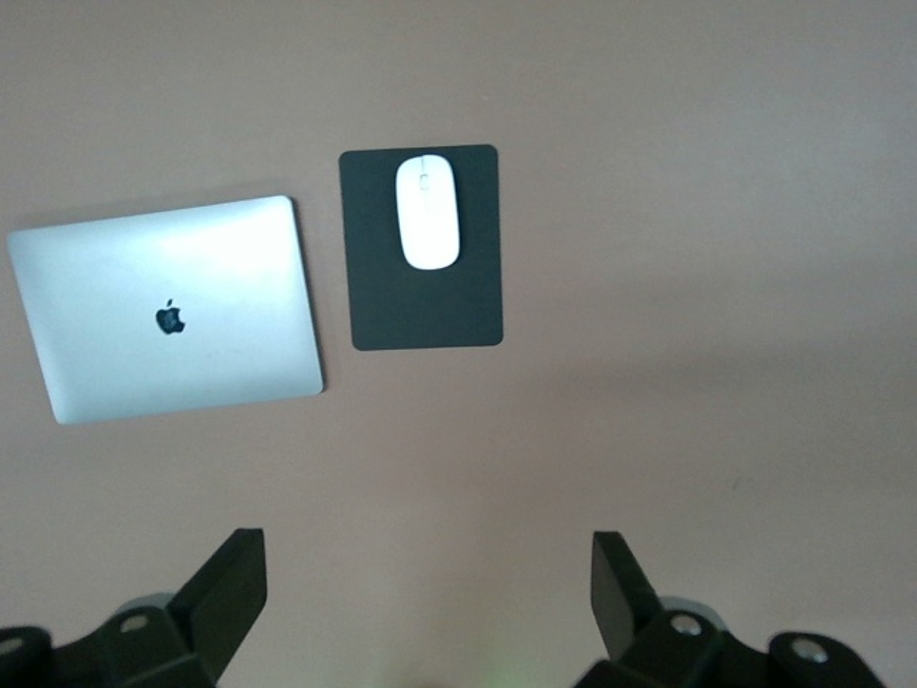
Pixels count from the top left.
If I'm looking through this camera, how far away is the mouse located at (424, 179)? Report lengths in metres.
0.552

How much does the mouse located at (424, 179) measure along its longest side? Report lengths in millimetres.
114

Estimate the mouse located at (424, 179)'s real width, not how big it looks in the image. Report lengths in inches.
2.3

